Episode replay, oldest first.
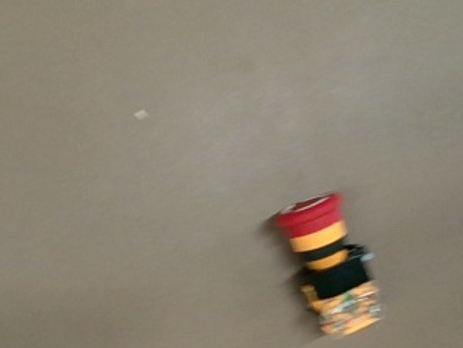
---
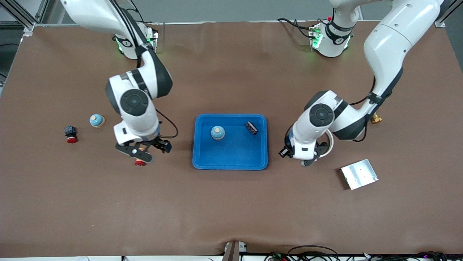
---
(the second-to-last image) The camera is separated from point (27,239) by 12.5 in.
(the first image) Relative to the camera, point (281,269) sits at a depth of 13.5 in.
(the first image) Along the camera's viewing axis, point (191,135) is 13.4 in out.
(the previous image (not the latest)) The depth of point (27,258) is 12.5 in.
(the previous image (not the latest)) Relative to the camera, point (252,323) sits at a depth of 13.3 in.
